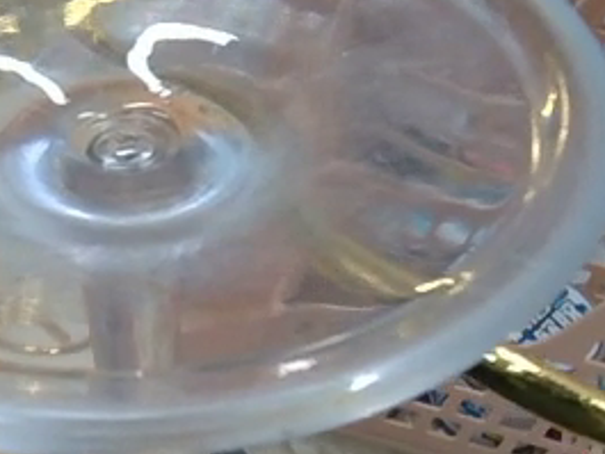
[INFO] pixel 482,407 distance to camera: 17 inches
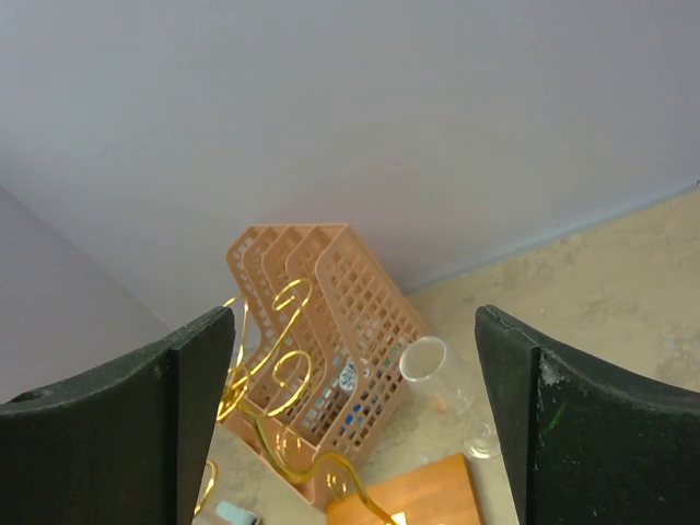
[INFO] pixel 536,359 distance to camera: 4 inches
